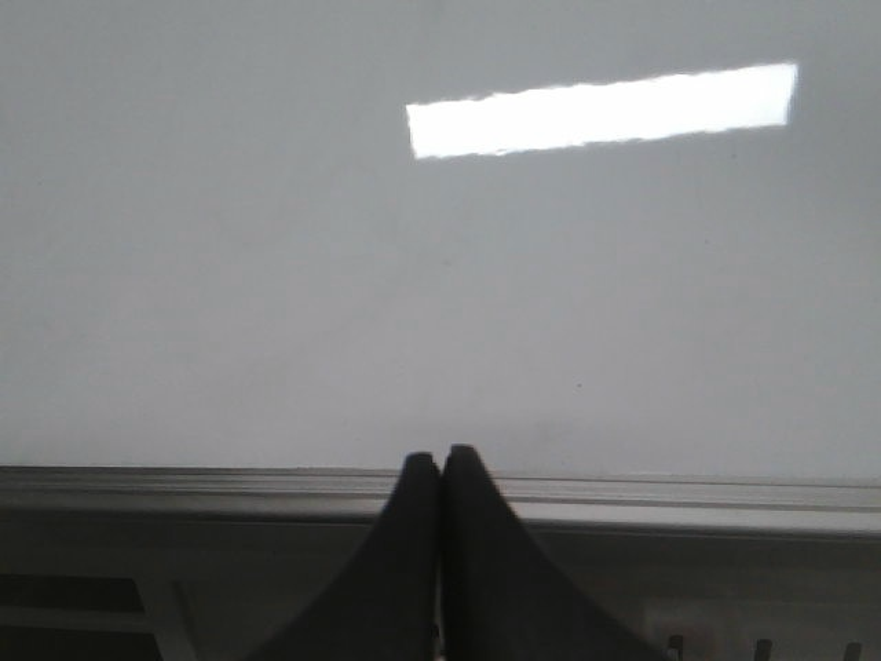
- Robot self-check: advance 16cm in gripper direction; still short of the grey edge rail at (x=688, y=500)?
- no
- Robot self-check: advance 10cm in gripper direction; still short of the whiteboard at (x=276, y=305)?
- yes
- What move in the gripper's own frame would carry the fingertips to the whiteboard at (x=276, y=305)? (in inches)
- Measured from the fingertips in gripper coordinates, the whiteboard at (x=276, y=305) lies 2.8in to the left, 1.1in down and 7.0in forward.
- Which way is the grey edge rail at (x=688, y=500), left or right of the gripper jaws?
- Right, as far as I can tell.
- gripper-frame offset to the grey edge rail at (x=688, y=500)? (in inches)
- The gripper should go 3.5in to the right, 3.1in down and 4.3in forward.
